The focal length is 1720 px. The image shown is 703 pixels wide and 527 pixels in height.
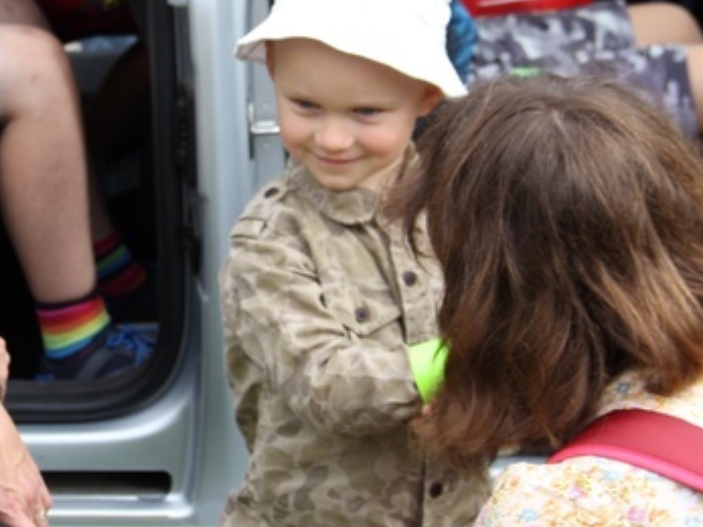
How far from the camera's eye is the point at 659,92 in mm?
2836

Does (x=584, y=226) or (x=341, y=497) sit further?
(x=341, y=497)

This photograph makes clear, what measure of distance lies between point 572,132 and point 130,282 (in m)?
1.71

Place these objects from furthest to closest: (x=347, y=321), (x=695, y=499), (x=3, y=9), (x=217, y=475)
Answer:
(x=3, y=9)
(x=217, y=475)
(x=347, y=321)
(x=695, y=499)

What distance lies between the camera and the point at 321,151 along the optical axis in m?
1.87

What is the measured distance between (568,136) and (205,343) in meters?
1.13

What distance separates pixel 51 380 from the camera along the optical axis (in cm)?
271

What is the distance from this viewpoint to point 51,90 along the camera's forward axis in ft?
8.74

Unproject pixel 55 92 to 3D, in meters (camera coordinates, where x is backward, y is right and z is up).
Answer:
(-2.67, -0.46, 0.27)

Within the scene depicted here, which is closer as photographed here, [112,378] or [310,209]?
[310,209]

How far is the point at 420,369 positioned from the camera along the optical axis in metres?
1.74

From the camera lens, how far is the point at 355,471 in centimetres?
190

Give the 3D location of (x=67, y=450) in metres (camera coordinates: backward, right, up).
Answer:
(-2.54, -0.42, -0.28)

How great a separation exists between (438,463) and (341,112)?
1.30 feet

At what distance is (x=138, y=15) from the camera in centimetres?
265

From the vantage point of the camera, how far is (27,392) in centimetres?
256

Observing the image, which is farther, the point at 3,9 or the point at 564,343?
the point at 3,9

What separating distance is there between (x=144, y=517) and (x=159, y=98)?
628 mm

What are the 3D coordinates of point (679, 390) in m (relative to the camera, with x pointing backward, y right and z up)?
(-1.42, 0.26, -0.10)

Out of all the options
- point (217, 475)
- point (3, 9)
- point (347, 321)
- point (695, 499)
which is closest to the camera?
point (695, 499)

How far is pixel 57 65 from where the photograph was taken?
2.69 m

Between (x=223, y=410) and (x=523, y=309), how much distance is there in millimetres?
1131

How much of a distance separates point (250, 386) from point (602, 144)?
0.67 m
